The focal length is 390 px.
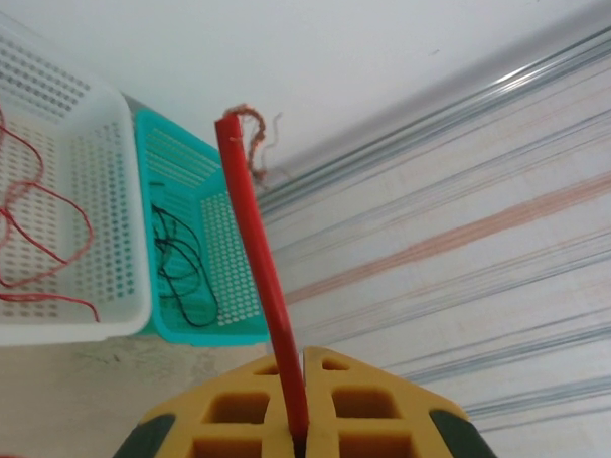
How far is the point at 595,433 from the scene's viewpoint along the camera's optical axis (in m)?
0.618

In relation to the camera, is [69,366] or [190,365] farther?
[190,365]

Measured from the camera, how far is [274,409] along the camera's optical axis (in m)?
0.066

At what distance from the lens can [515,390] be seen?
0.674m

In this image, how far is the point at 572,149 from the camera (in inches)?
28.04

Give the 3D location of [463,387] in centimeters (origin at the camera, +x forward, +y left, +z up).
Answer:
(70.8, -28.2, -28.2)

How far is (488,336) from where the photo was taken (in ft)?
2.325

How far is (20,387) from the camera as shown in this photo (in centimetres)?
39.3

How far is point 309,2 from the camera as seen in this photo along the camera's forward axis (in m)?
0.571

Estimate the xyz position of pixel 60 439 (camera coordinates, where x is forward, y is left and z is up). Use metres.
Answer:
(0.408, 0.259, -0.223)

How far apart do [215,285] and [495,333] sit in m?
0.508

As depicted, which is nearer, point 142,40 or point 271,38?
point 142,40

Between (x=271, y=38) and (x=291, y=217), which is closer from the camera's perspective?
(x=271, y=38)

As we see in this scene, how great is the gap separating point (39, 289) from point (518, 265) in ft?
2.428

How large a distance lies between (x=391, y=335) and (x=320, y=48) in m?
0.550

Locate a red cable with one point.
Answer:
(255, 246)

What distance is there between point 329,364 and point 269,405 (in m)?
0.018

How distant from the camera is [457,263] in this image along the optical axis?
0.758 meters
